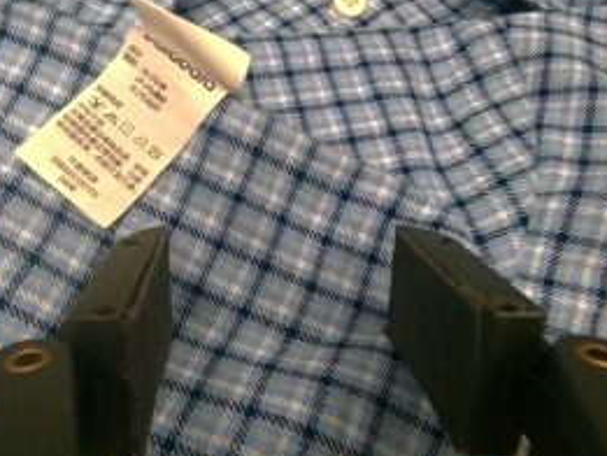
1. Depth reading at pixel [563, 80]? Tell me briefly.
The scene depth at pixel [563, 80] is 145 mm.
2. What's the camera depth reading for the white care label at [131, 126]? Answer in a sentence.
The z-distance from the camera to the white care label at [131, 126] is 120 mm.
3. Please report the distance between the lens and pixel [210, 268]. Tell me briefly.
The camera is separated from pixel [210, 268] by 111 mm.
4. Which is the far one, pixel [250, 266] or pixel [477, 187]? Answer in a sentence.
In this photo, of pixel [250, 266] and pixel [477, 187], the more distant one is pixel [477, 187].
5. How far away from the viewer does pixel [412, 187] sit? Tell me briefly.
The camera is separated from pixel [412, 187] by 133 mm.
